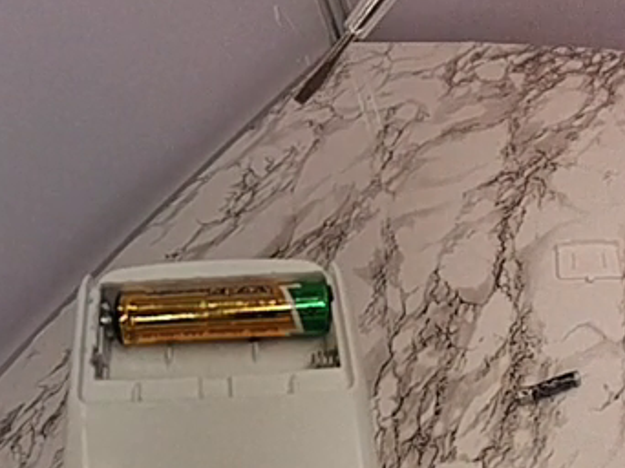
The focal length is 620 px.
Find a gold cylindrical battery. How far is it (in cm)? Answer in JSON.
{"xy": [251, 308], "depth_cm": 11.9}
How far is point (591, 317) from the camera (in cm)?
36.5
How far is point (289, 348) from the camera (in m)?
0.118
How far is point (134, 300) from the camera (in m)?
0.121
